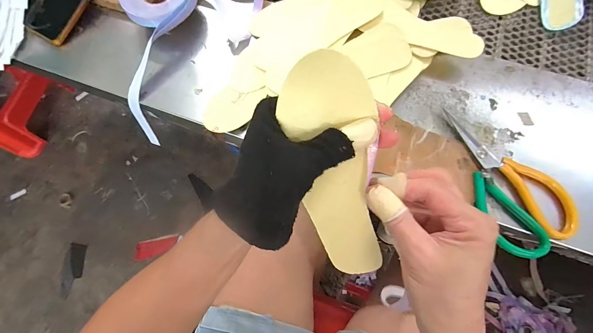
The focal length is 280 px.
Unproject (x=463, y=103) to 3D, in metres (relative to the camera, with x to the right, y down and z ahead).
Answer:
(0.222, -0.084, 0.374)

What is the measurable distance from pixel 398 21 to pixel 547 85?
0.712ft

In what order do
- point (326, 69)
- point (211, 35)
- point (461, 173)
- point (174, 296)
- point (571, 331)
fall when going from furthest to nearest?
point (571, 331), point (211, 35), point (461, 173), point (174, 296), point (326, 69)

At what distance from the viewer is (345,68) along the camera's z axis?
168 millimetres

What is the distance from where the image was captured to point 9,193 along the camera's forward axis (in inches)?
44.35

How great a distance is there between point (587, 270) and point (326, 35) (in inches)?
45.43

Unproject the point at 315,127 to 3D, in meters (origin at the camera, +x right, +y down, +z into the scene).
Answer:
(0.012, -0.026, 0.187)

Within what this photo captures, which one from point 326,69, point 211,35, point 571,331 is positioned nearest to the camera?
point 326,69

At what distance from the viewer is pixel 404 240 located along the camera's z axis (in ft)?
0.624

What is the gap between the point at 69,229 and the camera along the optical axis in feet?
3.496

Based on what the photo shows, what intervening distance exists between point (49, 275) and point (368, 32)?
4.271 feet

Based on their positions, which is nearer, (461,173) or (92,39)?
(461,173)

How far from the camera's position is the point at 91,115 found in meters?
1.240

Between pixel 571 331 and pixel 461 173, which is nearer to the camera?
pixel 461 173

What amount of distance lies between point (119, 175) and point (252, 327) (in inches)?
40.55

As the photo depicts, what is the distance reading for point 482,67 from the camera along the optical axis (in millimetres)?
389

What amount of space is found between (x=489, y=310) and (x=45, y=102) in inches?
75.00

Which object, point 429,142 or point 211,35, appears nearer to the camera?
point 429,142

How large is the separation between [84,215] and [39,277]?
0.802 feet

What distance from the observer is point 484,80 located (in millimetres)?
384

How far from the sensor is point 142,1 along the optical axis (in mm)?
410

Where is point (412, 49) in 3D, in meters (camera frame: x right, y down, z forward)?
(0.156, -0.157, 0.379)

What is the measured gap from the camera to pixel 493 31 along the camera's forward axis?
1.446 ft
